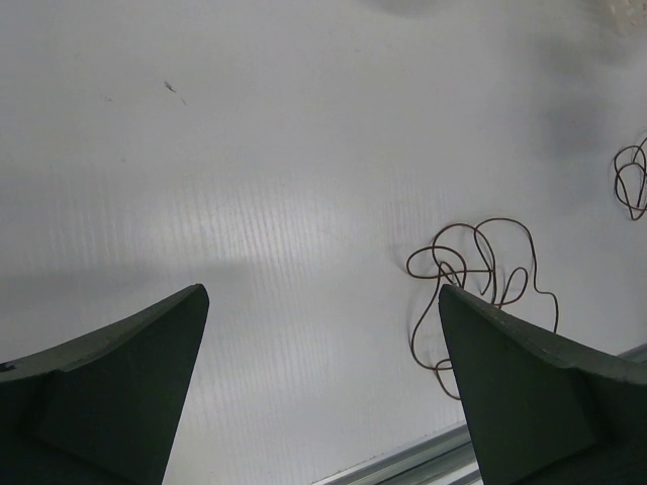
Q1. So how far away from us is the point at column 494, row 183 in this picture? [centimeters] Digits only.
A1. 34.9

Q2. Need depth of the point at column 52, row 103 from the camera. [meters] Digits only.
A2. 0.206

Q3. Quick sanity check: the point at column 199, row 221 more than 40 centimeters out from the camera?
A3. No

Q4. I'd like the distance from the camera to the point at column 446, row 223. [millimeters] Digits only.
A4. 326

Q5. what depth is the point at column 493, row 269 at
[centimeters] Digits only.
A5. 35.1

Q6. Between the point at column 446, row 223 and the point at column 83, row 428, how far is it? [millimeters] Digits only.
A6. 295

